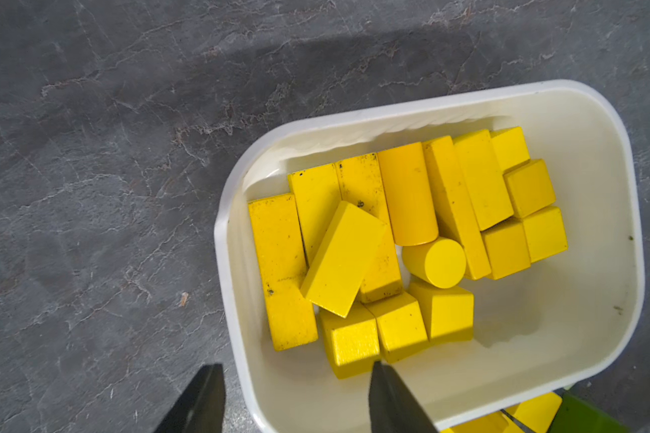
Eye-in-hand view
Query: To keep a tool well away from the yellow cube at (x=505, y=241), on which side of the yellow building block at (x=341, y=262) should it wait, right or left in the image?
Result: Left
Query: Suppose the yellow building block at (x=341, y=262) leans over sideways onto the yellow cube at (x=505, y=241). Which side of the yellow building block at (x=341, y=262) should be propped, right or left, camera's view?
Result: Right
